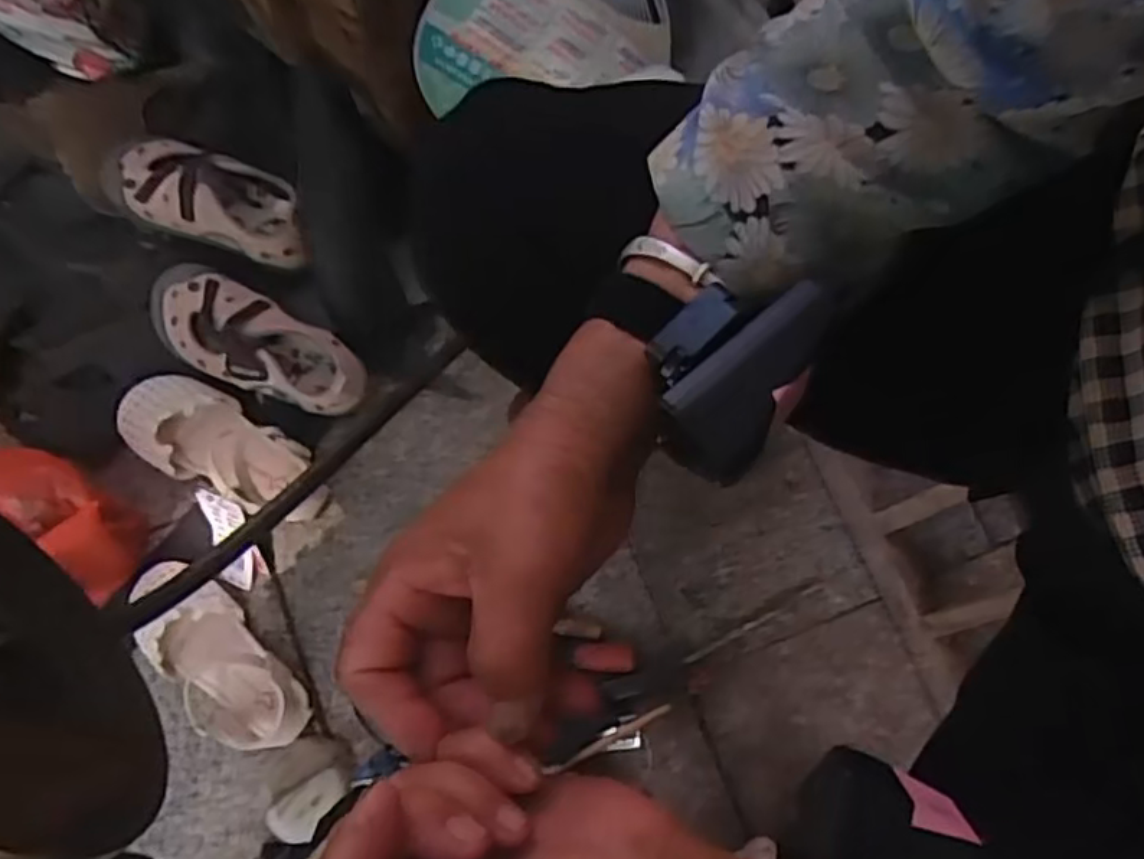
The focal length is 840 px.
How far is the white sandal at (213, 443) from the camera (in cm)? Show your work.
Edge pixels: (122, 396), (294, 482)
Physical span ≈ 16.1 cm
Span in pixels = √((294 - 122)² + (482 - 396)²) = 192 px
Distance = focal length × physical span / span in pixels = 840 × 16.1 / 192 = 70.4 cm
